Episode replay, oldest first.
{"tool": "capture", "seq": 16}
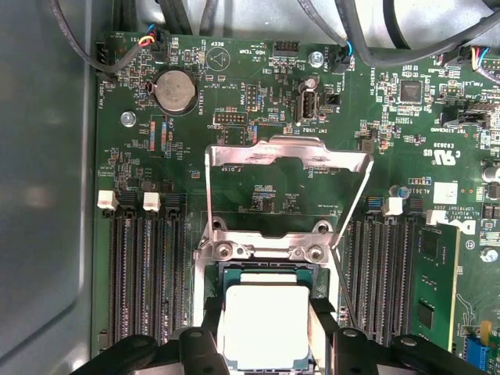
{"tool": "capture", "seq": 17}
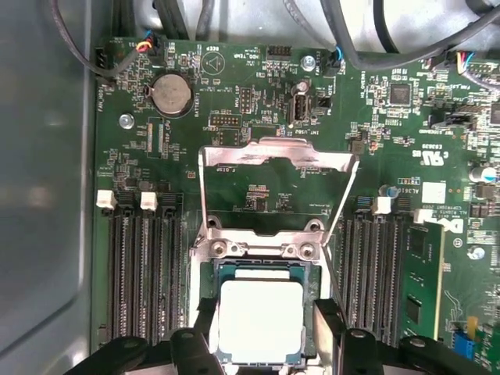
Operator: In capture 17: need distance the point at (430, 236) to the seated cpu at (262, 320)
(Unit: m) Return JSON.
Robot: {"value_m": 0.094}
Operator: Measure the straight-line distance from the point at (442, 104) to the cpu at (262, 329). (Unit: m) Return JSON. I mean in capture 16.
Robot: {"value_m": 0.153}
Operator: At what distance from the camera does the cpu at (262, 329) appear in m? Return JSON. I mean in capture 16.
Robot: {"value_m": 0.154}
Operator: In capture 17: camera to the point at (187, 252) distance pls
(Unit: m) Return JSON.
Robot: {"value_m": 0.167}
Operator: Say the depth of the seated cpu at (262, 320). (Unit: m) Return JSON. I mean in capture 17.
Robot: {"value_m": 0.162}
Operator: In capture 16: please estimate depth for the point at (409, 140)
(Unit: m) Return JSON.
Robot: {"value_m": 0.166}
